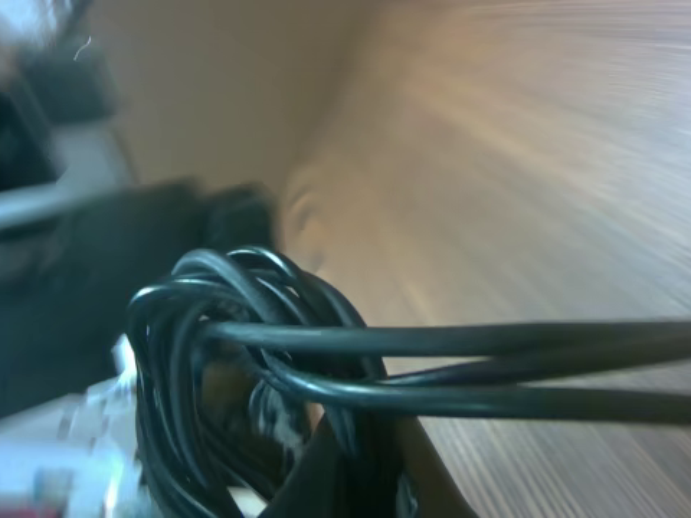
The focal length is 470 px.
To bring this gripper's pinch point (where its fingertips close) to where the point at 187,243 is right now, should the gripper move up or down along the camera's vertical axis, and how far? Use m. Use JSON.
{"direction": "up", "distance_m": 0.040}

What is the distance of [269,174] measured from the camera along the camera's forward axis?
2.957ft

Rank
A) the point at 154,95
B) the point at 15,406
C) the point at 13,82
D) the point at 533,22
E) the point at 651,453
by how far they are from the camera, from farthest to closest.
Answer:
the point at 154,95 → the point at 533,22 → the point at 651,453 → the point at 15,406 → the point at 13,82

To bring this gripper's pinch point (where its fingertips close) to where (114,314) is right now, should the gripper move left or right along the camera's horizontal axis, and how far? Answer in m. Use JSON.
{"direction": "left", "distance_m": 0.083}

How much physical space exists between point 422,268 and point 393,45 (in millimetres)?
368

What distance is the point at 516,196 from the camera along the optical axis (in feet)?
1.11

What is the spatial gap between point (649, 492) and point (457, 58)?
416mm

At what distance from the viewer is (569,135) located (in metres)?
0.31

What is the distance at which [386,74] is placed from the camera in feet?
2.05

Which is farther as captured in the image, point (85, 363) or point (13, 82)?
point (85, 363)

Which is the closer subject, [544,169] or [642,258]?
[642,258]

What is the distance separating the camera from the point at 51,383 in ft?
0.53

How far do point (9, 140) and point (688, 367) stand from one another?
27.2 centimetres

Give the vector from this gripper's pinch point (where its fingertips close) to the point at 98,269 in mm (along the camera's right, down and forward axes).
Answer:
(-86, -31, 62)

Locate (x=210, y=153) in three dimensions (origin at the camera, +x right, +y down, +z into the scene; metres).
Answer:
(-0.243, -0.193, 0.865)

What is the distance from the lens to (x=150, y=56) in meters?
0.77

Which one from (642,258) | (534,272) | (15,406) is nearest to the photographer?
(15,406)

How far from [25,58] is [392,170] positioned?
43.7 cm

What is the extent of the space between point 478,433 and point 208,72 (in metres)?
0.73

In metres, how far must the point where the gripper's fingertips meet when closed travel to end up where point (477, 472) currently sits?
0.24

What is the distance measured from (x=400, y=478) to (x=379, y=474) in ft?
0.04

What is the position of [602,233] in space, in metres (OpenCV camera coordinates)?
(0.152, -0.015, 0.266)

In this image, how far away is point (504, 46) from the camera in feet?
1.33

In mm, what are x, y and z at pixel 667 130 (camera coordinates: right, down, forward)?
(180, -72, 248)

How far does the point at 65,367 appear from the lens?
161 millimetres

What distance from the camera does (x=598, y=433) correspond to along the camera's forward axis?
0.23 meters

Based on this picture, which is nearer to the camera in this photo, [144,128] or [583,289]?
[583,289]
